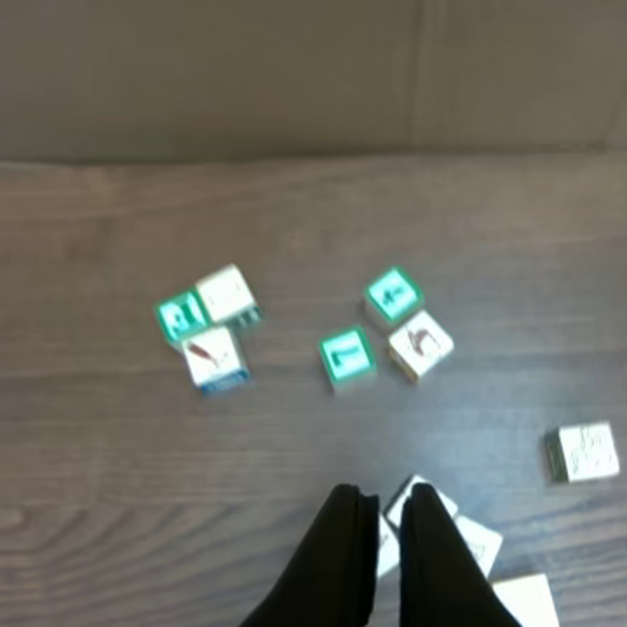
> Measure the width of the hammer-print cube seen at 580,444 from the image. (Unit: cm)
3.7 cm
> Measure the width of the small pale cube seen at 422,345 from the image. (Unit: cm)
3.6 cm
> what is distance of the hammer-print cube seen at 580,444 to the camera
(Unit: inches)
13.1 in
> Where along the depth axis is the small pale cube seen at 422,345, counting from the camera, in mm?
354 mm
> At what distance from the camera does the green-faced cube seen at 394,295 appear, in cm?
36.5 cm
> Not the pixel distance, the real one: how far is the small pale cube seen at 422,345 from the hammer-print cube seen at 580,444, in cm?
11.0 cm
